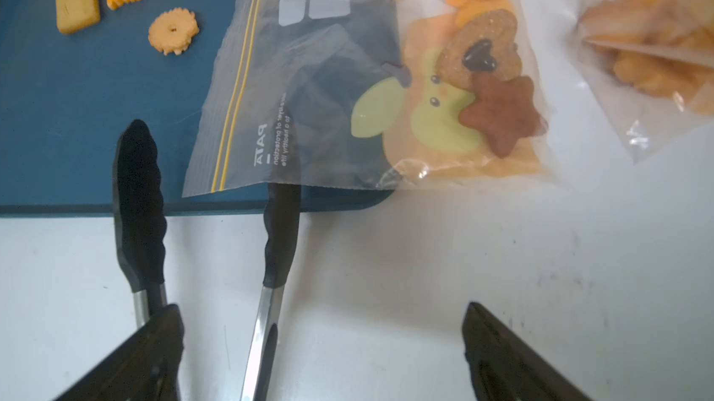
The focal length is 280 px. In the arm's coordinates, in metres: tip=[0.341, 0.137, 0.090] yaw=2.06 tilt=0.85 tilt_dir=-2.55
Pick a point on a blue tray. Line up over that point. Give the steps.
Blue tray: pixel (43, 95)
Spot straight below the gripper: (334, 304)
Offset right in the image ≈ -0.239 m
Offset up in the image ≈ 0.141 m
Image right, in the arm's axes = (cos(yaw), sin(yaw)) = (cos(2.06), sin(2.06)) = (-0.470, 0.883)
Image up, in the arm's axes = (-sin(yaw), cos(yaw)) = (-0.883, -0.470)
Move = offset right × image right + offset up × image up = -0.239 × (-0.470, 0.883) + 0.141 × (-0.883, -0.470) = (-0.012, -0.277) m
Goal = tip + move = (0.341, 0.137) + (-0.012, -0.277) = (0.329, -0.140) m
Length of the move = √((-0.012)² + (-0.277)²) = 0.277 m
Lined up already (within 0.02 m)? 0.277 ≥ 0.02, so no
